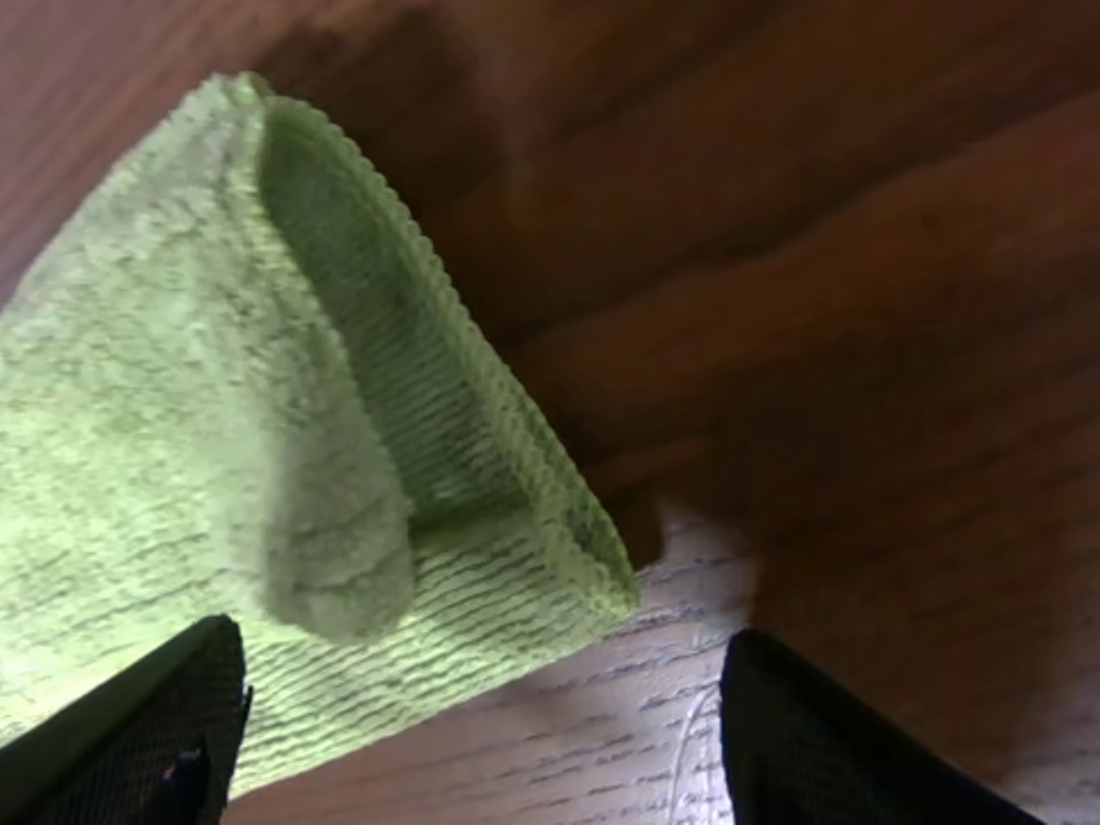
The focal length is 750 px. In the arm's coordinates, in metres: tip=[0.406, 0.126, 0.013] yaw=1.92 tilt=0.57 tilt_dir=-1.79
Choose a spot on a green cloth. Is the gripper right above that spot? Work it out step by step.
Green cloth: at (413, 541)
Going straight down, the gripper lands at: (528, 639)
Offset right in the image ≈ -0.018 m
Offset up in the image ≈ 0.012 m
Image right, in the arm's axes = (cos(yaw), sin(yaw)) = (cos(1.92), sin(1.92)) = (-0.342, 0.940)
Image up, in the arm's axes = (-sin(yaw), cos(yaw)) = (-0.940, -0.342)
Move = offset right × image right + offset up × image up = -0.018 × (-0.342, 0.940) + 0.012 × (-0.940, -0.342) = (-0.005, -0.021) m
New position = tip + move = (0.406, 0.126) + (-0.005, -0.021) = (0.401, 0.105) m
Distance to move = √((-0.005)² + (-0.021)²) = 0.022 m
Lined up (within 0.02 m)? 0.022 ≥ 0.02, so no
